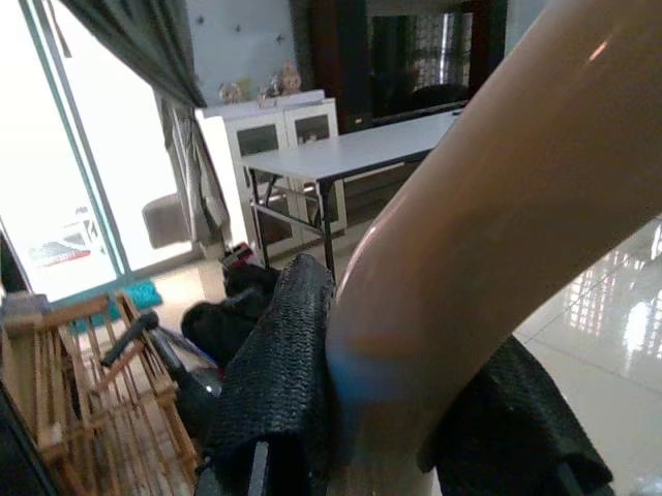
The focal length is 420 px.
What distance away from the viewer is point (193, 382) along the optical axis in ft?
3.574

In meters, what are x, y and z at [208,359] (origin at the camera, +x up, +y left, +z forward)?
(-0.324, 0.343, 1.169)

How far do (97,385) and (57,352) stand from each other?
252 millimetres

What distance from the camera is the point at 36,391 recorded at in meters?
0.894

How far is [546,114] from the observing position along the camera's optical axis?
6.1cm

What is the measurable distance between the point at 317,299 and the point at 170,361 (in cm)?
109.3

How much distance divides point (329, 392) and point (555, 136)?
0.050m

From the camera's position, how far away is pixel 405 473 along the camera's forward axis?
7.0cm

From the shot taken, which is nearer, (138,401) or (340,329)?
(340,329)

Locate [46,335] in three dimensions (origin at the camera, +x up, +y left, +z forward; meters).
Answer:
(-0.243, 0.750, 1.097)

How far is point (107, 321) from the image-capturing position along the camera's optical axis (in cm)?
115.3

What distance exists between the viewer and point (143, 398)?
847mm

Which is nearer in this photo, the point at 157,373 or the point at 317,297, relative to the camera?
the point at 317,297

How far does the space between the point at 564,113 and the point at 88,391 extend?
1.014 meters

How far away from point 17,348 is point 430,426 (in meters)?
1.314

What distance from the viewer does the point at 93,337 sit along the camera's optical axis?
3.541 feet

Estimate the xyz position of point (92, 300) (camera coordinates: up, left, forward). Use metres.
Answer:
(-0.166, 0.693, 1.212)

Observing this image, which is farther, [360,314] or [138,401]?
[138,401]

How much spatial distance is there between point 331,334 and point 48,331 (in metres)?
1.311

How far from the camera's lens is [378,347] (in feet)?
0.193

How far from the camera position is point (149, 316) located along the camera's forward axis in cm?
112.4
